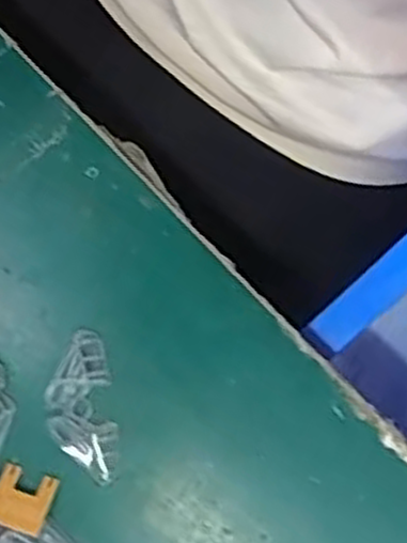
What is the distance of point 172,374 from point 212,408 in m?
0.023

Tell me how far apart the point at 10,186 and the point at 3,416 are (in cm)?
10.7

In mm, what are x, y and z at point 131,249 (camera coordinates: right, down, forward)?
(-34, -11, 383)

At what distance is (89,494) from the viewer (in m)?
0.372

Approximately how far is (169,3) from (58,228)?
16.1cm

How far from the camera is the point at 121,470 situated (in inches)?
14.74

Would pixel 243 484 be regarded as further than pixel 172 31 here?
No

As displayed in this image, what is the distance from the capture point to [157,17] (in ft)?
1.548

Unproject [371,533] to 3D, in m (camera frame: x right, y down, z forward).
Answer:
(0.072, 0.113, 0.374)

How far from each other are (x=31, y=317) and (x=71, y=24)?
0.277 metres

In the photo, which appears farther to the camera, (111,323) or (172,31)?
(172,31)

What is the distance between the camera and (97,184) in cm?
38.6

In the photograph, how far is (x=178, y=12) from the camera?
17.95 inches

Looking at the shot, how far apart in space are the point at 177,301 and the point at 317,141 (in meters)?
0.172

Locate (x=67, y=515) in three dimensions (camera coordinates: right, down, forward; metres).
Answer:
(-0.060, 0.107, 0.370)

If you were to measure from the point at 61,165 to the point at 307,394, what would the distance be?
15.6 centimetres

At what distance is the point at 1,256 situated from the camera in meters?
0.383

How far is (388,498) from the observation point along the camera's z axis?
1.232 ft

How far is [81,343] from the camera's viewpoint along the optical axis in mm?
377

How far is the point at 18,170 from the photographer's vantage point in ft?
1.271
